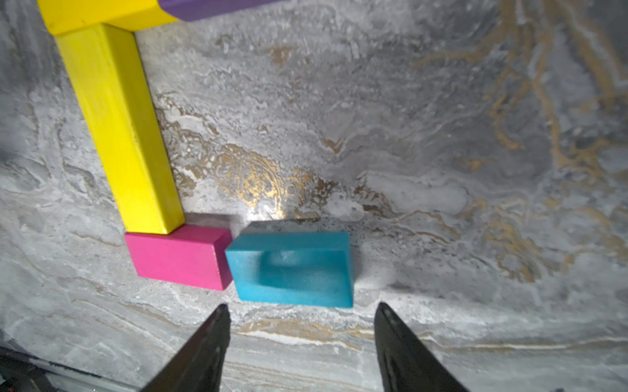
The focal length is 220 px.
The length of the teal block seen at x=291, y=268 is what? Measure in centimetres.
Roughly 5.8 centimetres.
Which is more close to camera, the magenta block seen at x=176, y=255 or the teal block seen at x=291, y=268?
The teal block.
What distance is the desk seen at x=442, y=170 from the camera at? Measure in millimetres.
Roughly 86 millimetres.
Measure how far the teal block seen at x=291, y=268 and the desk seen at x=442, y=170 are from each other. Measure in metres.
Roughly 0.073 metres.
